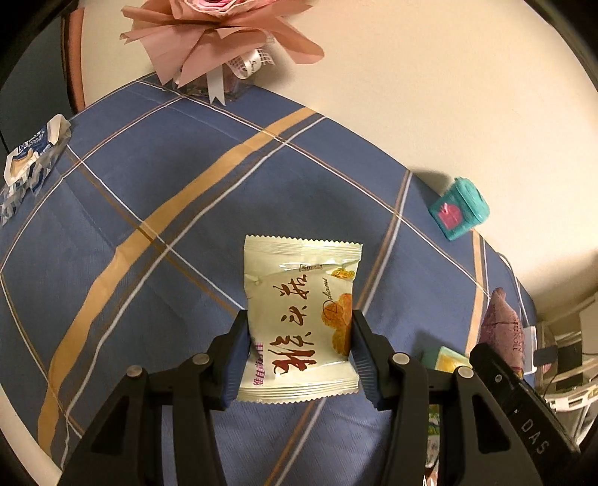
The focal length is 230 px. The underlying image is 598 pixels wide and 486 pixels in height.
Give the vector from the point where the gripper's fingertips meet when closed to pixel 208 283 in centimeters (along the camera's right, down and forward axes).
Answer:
(-8.0, -1.1, 6.5)

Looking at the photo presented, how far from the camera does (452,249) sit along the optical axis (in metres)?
0.325

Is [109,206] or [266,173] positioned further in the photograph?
[266,173]

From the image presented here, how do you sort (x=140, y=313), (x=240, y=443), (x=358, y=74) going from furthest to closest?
1. (x=358, y=74)
2. (x=140, y=313)
3. (x=240, y=443)

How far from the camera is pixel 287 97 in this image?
38.4 centimetres

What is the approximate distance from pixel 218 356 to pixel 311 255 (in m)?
0.065

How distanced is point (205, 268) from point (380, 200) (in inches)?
9.92

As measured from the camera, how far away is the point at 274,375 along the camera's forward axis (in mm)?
89

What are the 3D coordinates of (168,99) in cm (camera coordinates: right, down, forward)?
(-23.7, -28.9, 29.7)

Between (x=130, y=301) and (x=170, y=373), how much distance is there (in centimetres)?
14.3

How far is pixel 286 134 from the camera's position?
0.319 metres

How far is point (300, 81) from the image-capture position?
349 millimetres

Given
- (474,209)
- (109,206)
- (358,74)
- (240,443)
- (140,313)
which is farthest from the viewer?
(358,74)

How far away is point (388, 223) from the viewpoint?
295 mm

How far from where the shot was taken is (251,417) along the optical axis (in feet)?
0.510

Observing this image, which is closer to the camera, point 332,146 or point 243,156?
point 243,156

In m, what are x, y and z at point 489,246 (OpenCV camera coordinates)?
(0.436, -0.023, 0.388)

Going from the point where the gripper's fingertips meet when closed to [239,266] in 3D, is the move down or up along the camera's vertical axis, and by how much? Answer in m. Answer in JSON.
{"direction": "up", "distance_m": 0.026}

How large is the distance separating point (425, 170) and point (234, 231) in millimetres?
373

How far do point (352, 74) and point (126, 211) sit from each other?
0.407m

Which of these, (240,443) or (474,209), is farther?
(474,209)

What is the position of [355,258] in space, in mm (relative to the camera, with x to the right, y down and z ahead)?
(30, 1, 118)

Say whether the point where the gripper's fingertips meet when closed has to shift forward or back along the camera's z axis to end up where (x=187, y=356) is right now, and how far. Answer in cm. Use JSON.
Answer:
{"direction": "forward", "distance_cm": 3.2}

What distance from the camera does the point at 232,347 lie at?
0.081 meters

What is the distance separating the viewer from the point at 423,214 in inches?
13.23

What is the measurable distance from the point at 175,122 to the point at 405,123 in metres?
0.387

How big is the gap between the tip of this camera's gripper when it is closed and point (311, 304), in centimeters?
3.2
